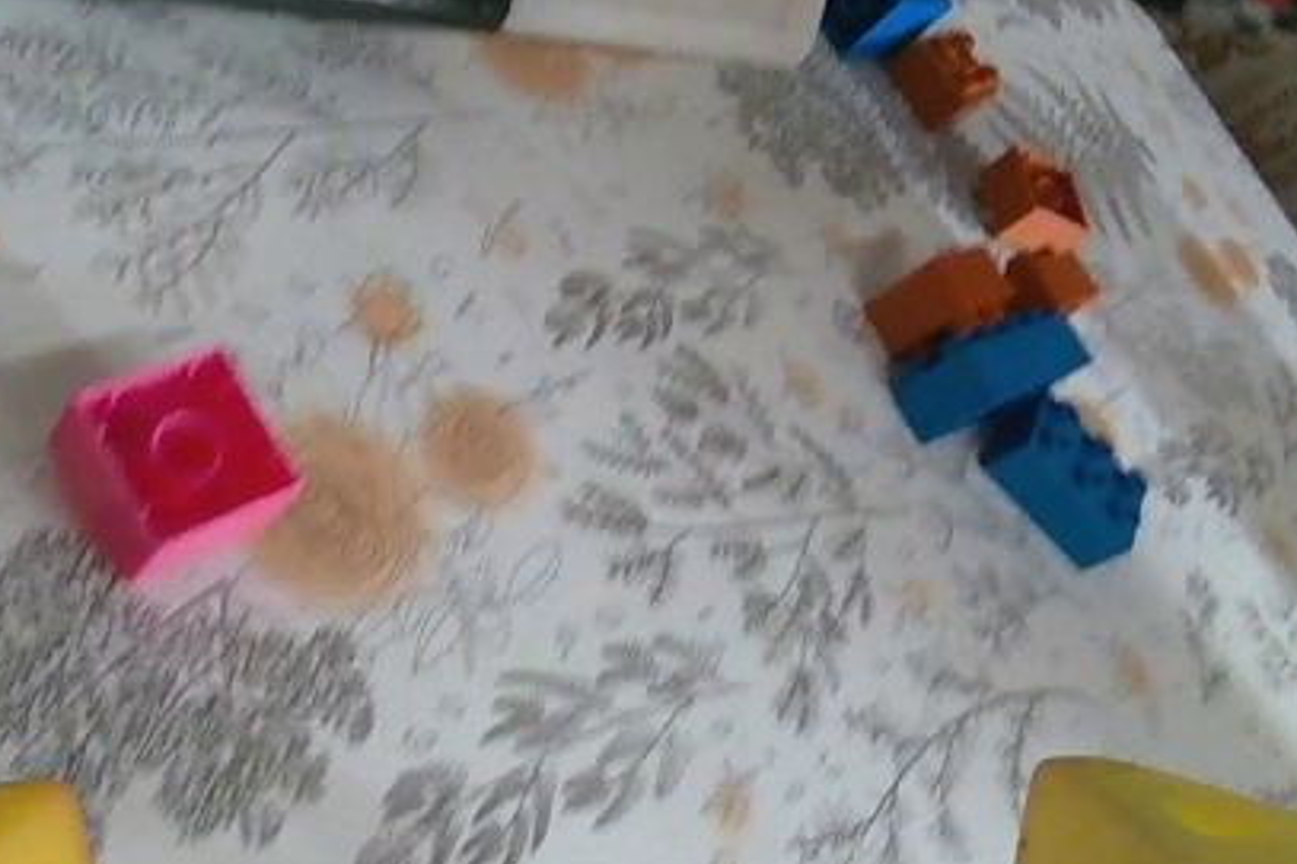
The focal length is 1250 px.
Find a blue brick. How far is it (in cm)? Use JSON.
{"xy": [1062, 473], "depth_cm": 37.8}
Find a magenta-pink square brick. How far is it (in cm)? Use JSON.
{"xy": [170, 463], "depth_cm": 21.8}
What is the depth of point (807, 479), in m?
0.342
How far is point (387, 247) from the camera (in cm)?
29.9
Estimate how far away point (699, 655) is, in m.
0.291
